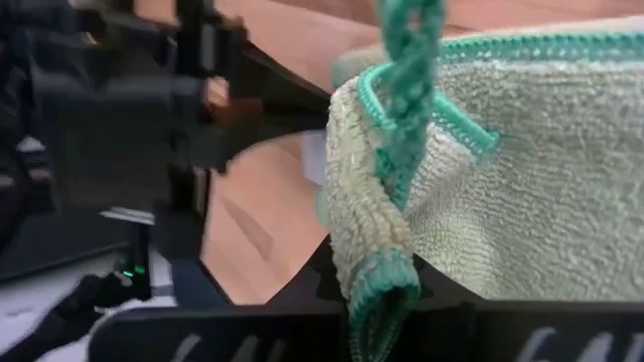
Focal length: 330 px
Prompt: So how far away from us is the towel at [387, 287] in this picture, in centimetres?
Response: Approx. 6.7 cm.

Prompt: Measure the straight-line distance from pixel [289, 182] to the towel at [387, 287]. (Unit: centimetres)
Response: Approx. 19.8 cm.

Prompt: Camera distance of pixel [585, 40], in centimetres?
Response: Approx. 10.3 cm.

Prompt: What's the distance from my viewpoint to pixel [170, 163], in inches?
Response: Approx. 5.6 in.

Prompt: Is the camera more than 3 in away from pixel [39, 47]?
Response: Yes.

